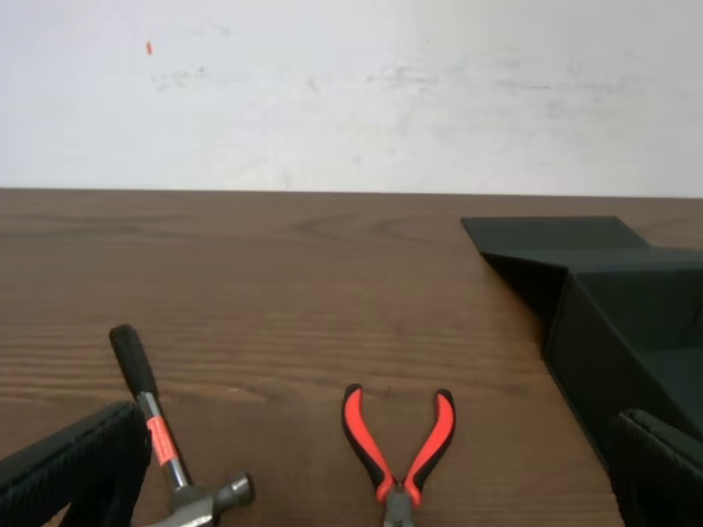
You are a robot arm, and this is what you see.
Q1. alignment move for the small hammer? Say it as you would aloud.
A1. Nine centimetres to the left, fourteen centimetres down.

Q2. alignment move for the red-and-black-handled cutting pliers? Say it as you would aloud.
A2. One centimetre to the right, fifteen centimetres down.

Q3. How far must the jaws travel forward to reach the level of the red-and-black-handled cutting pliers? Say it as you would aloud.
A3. Eleven centimetres.

